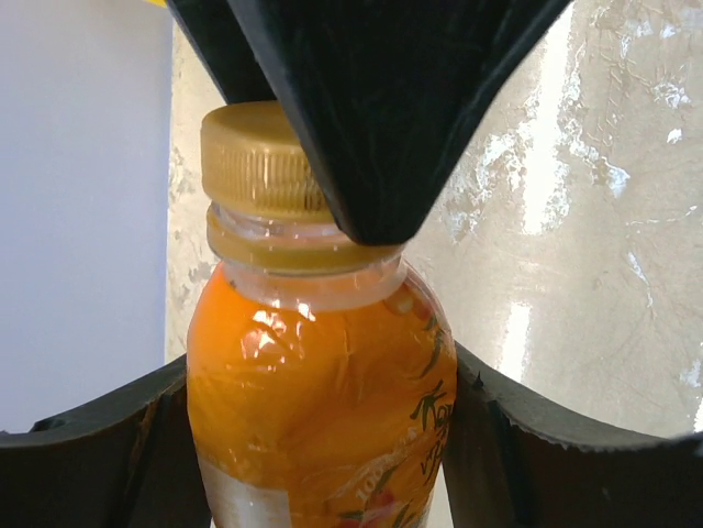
sensor-to-spot at pixel column 290, row 46 distance ... 4.1 cm
estimated depth of the spot at pixel column 483, row 270 ... 40.0 cm
range to the spot at pixel column 648, row 417 ... 34.2 cm
